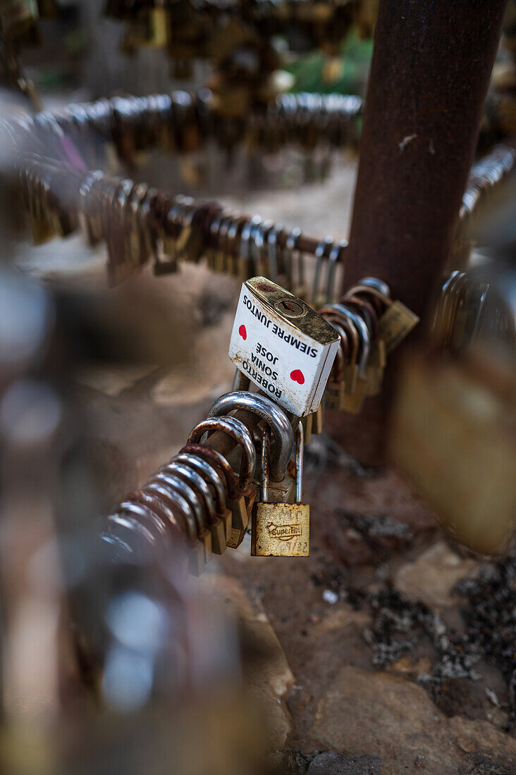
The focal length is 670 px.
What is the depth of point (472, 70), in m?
0.361
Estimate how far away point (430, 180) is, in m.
0.399
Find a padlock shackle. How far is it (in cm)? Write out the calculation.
Position in the image: (268, 417)
Opposite edges: (233, 393), (290, 455)
Span in the image = sqrt((290 - 233)^2 + (455 - 393)^2) = 84 px
Real span ≈ 3.5 cm
Depth = focal length * real span / span in the image = 670 * 3.5 / 84 = 27.9 cm
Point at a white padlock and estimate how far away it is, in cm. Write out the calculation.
Position in the image: (283, 346)
Opposite edges: (247, 280), (316, 411)
Span in the image = sqrt((316 - 247)^2 + (411 - 280)^2) = 148 px
Real span ≈ 6.2 cm
Depth = focal length * real span / span in the image = 670 * 6.2 / 148 = 28.1 cm
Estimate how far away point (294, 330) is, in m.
0.274
